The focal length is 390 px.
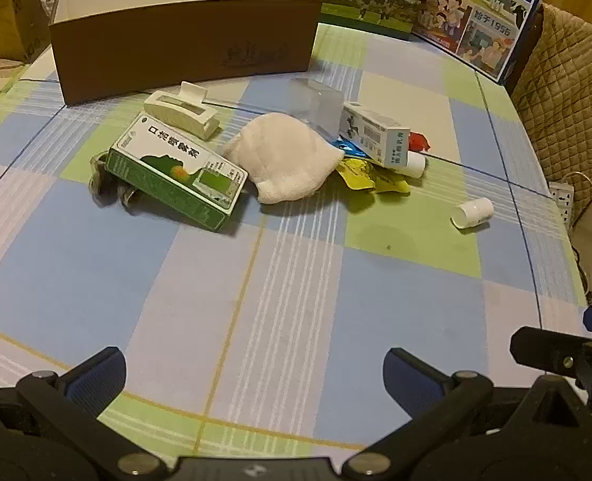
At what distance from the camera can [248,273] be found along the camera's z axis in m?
0.328

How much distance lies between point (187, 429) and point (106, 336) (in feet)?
0.314

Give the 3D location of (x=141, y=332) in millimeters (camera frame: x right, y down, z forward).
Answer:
(-117, 70, 280)

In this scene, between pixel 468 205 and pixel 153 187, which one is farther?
pixel 468 205

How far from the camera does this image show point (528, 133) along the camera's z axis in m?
0.831

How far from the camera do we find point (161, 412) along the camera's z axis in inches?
9.75

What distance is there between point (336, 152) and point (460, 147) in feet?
0.810

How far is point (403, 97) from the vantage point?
0.552 metres

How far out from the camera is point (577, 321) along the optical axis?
36.6 cm

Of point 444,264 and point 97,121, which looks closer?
point 444,264

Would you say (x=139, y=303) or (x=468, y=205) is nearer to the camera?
(x=139, y=303)

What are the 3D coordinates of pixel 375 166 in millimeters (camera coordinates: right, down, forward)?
(87, -80, 417)

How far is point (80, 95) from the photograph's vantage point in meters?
0.410

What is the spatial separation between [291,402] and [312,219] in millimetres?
174

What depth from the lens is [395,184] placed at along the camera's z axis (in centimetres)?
42.3

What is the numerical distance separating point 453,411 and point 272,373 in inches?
8.66

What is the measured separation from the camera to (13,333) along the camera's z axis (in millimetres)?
252
